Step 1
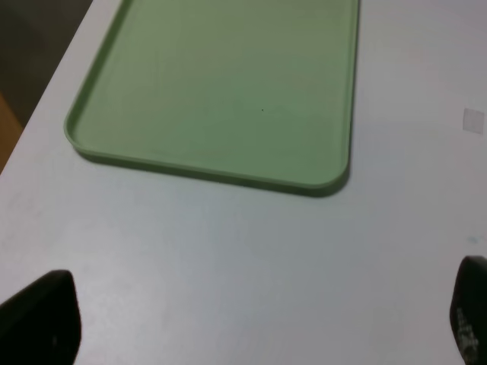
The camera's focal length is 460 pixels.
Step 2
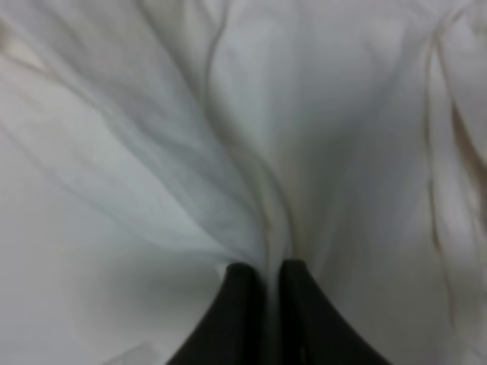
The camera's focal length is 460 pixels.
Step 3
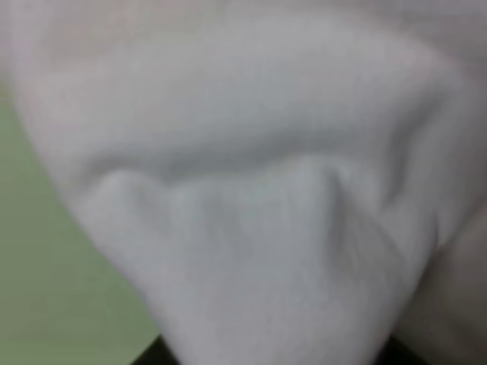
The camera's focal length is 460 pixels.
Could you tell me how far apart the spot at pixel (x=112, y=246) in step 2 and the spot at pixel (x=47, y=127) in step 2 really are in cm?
4.3 cm
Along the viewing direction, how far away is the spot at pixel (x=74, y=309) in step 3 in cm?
11.2 cm
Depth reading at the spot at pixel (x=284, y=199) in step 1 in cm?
39.7 cm
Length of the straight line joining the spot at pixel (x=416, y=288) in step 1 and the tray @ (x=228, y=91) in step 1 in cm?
24.6 cm
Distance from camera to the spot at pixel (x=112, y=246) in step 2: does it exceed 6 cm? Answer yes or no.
yes
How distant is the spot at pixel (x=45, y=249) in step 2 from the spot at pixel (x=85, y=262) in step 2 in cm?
1.3 cm
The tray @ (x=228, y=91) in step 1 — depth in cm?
45.3 cm
